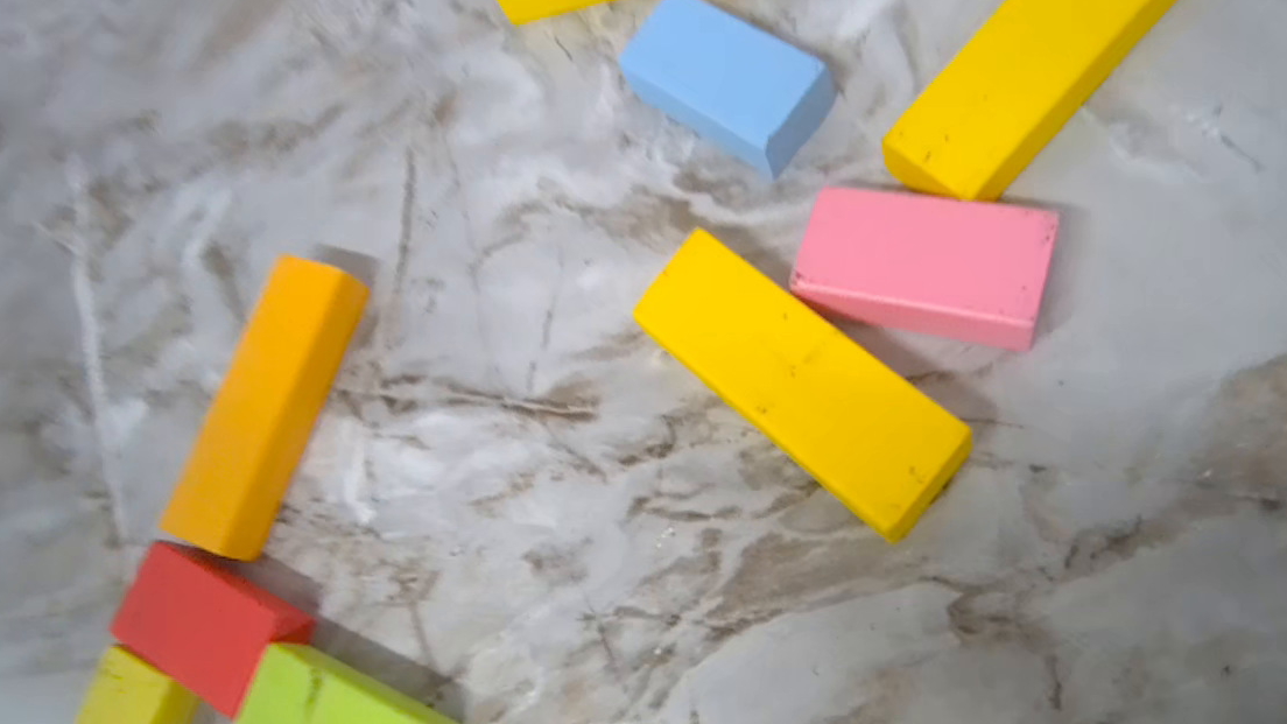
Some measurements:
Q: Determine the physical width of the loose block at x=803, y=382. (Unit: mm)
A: 30 mm
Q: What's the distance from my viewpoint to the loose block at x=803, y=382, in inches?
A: 7.5 in
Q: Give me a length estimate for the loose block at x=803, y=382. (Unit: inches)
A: 3.6 in
